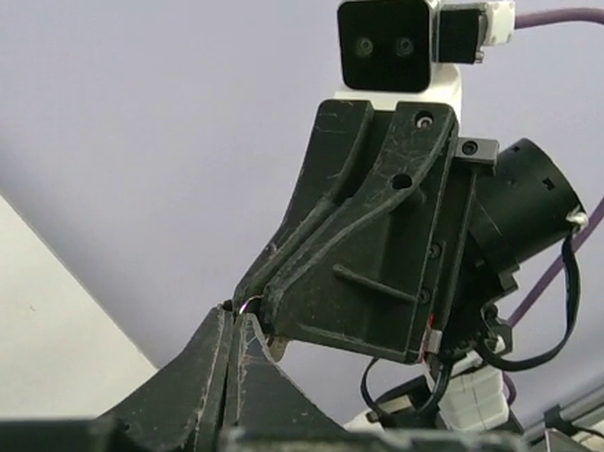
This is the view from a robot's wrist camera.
Can you tell how far the point at 183,312 is from the camera?
[A] 1.620 m [B] 3.185 m [C] 6.263 m [D] 0.824 m
D

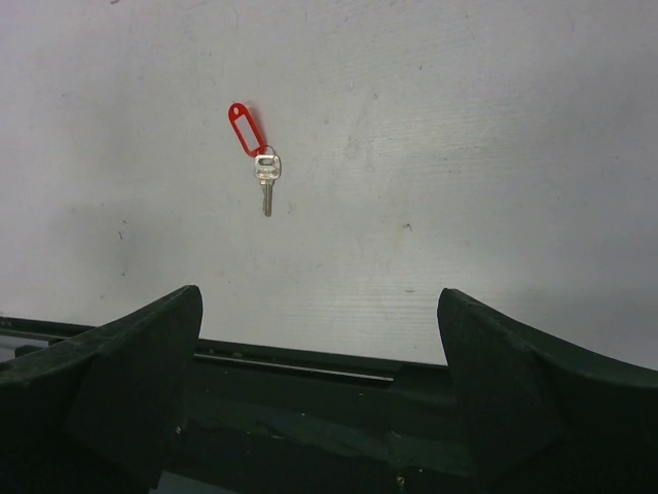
Can you tell how far the point at 532,196 is from the camera?
[A] 0.548 m [B] 0.269 m
B

